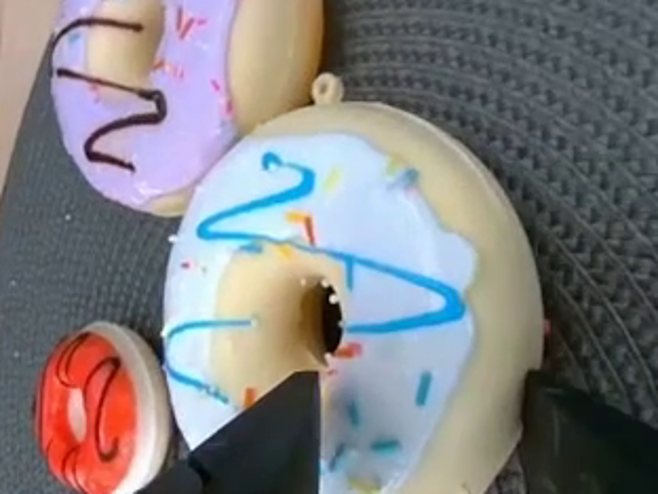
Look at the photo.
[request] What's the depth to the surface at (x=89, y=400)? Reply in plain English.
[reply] Roughly 18.5 centimetres.
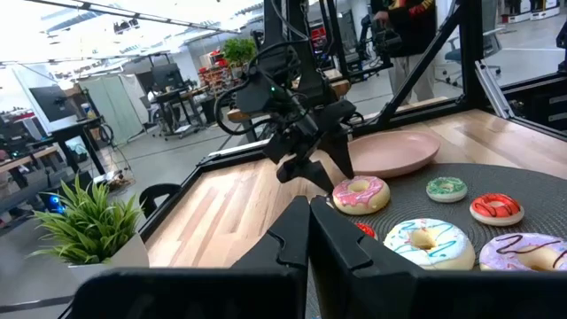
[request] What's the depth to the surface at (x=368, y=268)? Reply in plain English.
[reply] Roughly 5.6 centimetres.
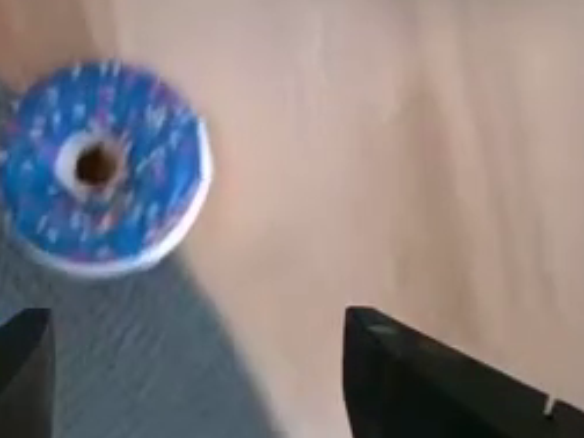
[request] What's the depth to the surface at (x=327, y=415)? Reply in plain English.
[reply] Roughly 17.6 centimetres.
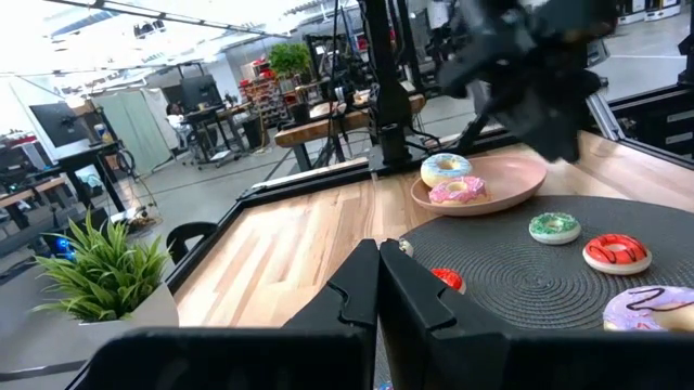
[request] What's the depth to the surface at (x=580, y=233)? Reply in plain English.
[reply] Roughly 38.4 centimetres.
